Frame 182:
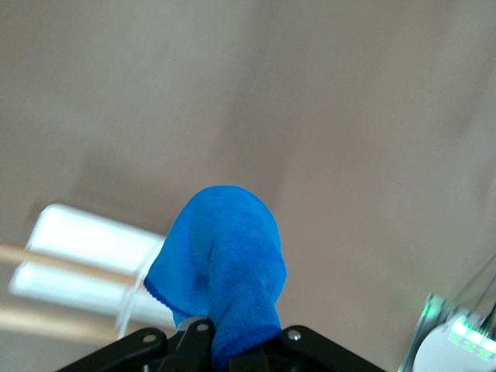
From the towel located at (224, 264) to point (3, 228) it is 354 millimetres.
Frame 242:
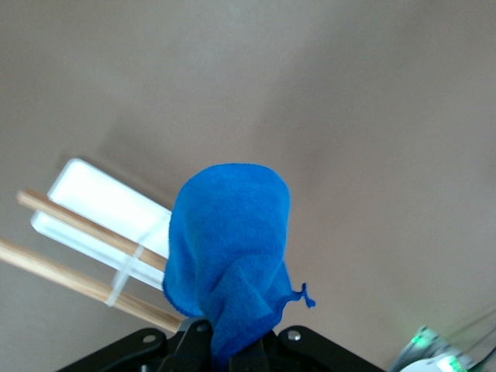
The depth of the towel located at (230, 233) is 134 millimetres.
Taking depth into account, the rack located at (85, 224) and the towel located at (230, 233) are 225 millimetres apart.
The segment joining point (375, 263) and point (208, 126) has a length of 355 millimetres.
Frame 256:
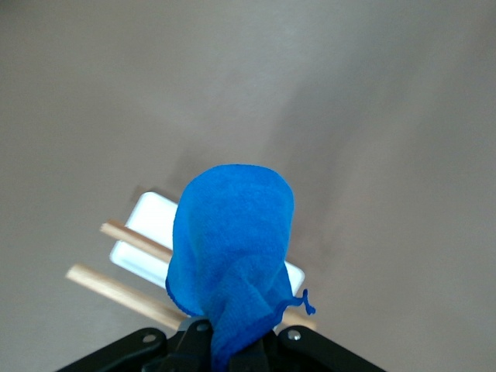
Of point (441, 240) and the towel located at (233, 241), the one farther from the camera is point (441, 240).
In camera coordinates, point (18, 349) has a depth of 399 millimetres.
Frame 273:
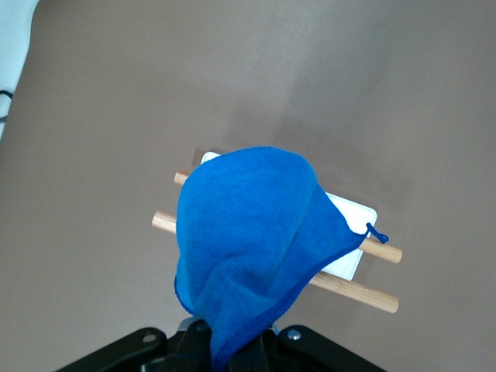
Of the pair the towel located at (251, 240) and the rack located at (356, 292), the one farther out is the rack.
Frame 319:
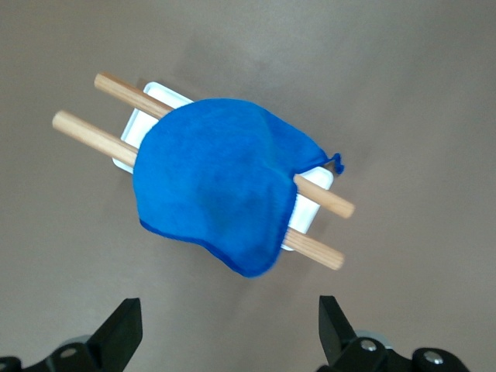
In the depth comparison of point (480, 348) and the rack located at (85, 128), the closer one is the rack located at (85, 128).
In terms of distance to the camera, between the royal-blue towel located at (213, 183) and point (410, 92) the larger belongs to point (410, 92).
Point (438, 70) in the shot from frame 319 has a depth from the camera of 351 millimetres.
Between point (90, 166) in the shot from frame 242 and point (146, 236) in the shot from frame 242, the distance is 115 millimetres.
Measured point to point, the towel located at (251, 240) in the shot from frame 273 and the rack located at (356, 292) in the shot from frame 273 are 168 millimetres apart.
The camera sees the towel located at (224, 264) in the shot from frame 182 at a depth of 123 millimetres.
